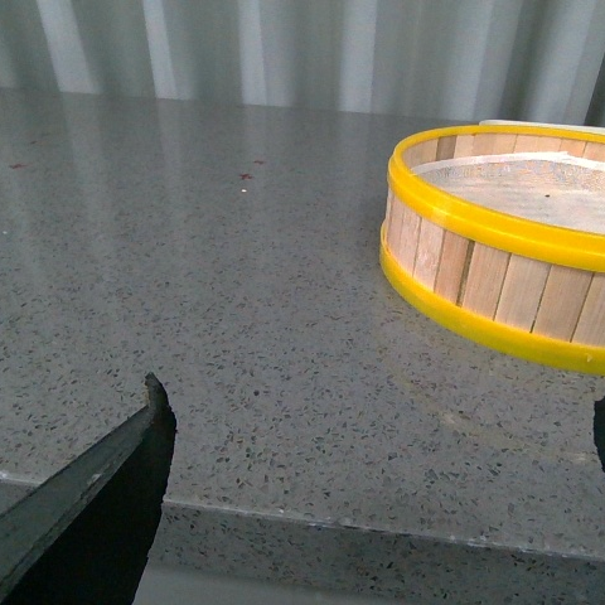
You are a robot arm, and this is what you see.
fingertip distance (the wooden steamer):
15.3 cm.
